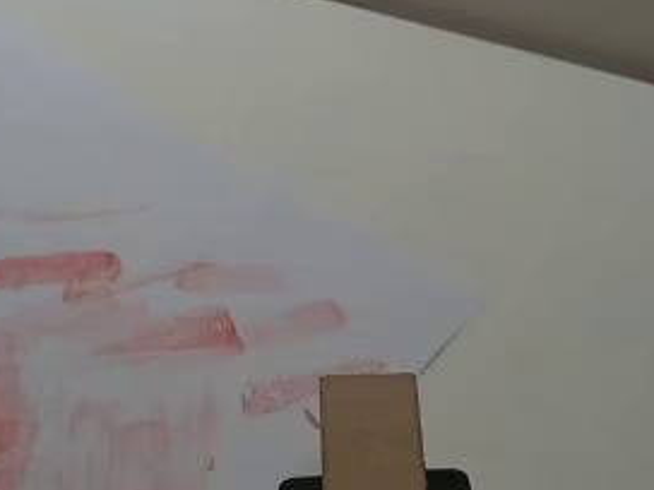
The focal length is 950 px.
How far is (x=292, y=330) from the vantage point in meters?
0.283

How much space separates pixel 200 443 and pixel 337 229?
0.087 metres

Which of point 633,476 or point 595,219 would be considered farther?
point 595,219

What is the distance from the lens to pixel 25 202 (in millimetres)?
319

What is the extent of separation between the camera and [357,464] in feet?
0.523

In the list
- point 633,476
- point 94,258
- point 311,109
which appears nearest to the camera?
point 633,476

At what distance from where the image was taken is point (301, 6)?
39.8cm

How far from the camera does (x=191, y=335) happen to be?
11.14 inches

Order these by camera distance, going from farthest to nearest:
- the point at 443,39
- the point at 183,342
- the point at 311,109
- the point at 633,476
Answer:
the point at 443,39
the point at 311,109
the point at 183,342
the point at 633,476

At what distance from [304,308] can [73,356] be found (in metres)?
0.069

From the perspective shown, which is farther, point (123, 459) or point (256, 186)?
point (256, 186)

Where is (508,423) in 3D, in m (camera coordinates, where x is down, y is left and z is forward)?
(0.050, -0.051, 0.262)

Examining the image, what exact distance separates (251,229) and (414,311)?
62 millimetres

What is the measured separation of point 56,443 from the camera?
0.851ft

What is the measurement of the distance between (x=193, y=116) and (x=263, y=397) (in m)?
0.125

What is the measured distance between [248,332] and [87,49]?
0.156 meters

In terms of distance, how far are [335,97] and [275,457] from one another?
152 millimetres

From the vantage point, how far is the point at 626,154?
0.332 m

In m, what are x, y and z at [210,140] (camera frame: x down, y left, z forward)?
(-0.037, 0.041, 0.339)

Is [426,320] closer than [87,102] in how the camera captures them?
Yes

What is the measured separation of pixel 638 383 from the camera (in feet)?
0.884

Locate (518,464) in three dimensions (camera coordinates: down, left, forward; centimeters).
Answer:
(6.0, -5.2, 25.4)

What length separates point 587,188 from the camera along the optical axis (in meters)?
0.321
